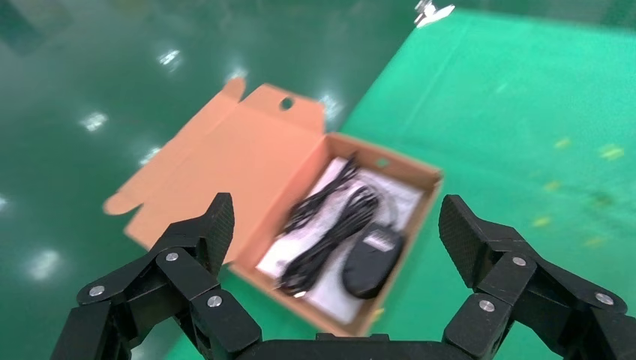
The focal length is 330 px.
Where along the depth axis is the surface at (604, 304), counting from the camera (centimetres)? 8.8 centimetres.
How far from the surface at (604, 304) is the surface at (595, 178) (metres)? 0.411 metres.
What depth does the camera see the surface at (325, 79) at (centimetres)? 58.8 centimetres.
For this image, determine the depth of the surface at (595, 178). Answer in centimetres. 40.0 centimetres.
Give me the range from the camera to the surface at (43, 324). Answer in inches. 16.5 inches.
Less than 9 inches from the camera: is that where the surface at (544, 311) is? Yes.
